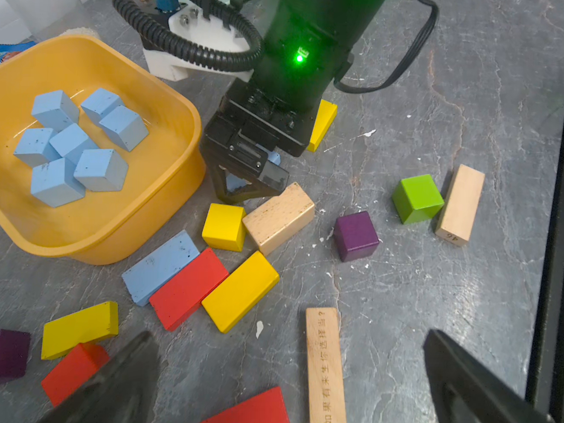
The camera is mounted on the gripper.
Input: To slide the light-blue block seen at (160, 266) to the horizontal centre of the photo, which way should it move, left or right?
Output: right
Input: Would the centre of the photo get closer to the red block seen at (177, 299) if the red block seen at (177, 299) were nudged slightly leftward?
Output: no
Input: Exchanging the light-blue block seen at (160, 266) with the blue block seen at (35, 150), does the light-blue block seen at (160, 266) travel toward the image's left or right side?
Output: left
Input: To avoid crossing, the arm entering from the image's right edge should take which object, the red block seen at (177, 299) or the blue block seen at (35, 150)?
Output: the red block
